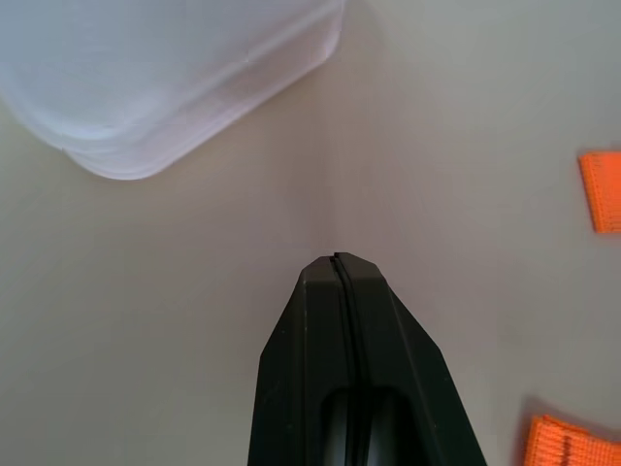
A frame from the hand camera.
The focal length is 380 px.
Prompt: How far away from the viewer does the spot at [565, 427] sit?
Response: 10 cm

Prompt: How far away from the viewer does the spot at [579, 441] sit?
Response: 10 cm

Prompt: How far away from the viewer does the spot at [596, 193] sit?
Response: 12 cm

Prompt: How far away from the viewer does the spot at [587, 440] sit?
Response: 10 cm

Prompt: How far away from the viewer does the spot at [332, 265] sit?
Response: 9 cm

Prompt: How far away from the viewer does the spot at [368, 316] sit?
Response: 7 cm

